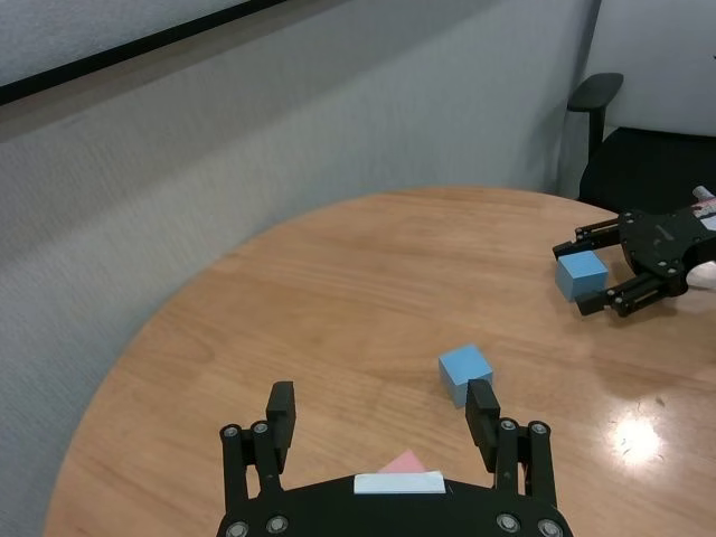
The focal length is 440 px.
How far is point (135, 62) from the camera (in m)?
0.40
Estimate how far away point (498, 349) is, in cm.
36.7
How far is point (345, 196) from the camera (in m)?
0.68
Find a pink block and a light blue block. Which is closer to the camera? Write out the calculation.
Pink block: at (406, 463), depth ≈ 27.7 cm
Light blue block: at (463, 364), depth ≈ 32.7 cm
Compare the depths: 27.7 < 32.7
Closer to the camera: pink block
